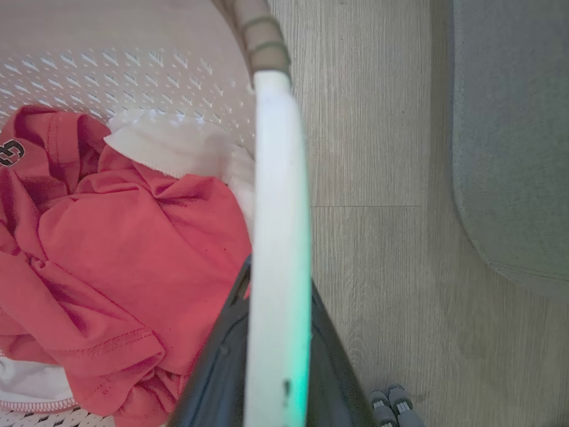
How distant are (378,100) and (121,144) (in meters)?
0.319

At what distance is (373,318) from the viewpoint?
0.378 meters

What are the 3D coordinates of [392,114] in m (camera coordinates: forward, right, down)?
(0.386, 0.141, -0.130)

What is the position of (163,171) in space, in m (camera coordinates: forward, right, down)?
(0.214, -0.090, -0.032)

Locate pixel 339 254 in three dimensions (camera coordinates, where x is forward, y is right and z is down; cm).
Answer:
(38.6, 7.1, 5.3)

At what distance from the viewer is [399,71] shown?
0.385m

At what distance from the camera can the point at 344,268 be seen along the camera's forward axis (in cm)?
38.5

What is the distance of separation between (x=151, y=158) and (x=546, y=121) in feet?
0.814

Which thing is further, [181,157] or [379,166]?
[379,166]

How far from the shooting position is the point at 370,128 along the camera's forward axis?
0.388m

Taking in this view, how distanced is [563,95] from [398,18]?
0.311 metres

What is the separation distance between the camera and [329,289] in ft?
1.259

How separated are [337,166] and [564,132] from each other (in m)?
0.245

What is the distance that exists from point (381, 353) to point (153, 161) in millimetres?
350

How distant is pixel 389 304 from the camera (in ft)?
1.241

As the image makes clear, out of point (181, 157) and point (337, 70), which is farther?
point (337, 70)

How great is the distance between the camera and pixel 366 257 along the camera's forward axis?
383 mm

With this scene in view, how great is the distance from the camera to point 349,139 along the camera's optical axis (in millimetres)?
389

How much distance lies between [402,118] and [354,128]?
61mm

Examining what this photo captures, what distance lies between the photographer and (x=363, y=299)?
0.380 m
